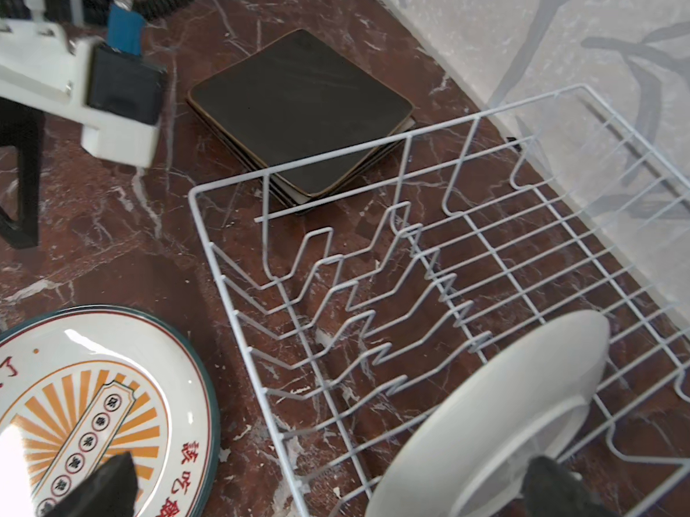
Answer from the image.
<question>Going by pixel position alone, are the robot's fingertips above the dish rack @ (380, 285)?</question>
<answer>no</answer>
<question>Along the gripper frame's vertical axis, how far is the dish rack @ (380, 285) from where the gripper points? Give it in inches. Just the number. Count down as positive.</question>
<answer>5.1</answer>
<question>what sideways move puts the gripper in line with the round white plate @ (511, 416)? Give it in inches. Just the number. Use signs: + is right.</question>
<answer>3.7</answer>
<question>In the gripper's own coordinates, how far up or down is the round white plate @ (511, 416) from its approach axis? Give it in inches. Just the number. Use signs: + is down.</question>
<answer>2.7</answer>
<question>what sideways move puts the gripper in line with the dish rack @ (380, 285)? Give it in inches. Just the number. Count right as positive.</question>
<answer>2.4</answer>
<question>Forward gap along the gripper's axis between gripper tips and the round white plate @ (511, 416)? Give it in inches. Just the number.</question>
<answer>3.0</answer>
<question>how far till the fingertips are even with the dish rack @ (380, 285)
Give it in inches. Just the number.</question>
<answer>11.4</answer>
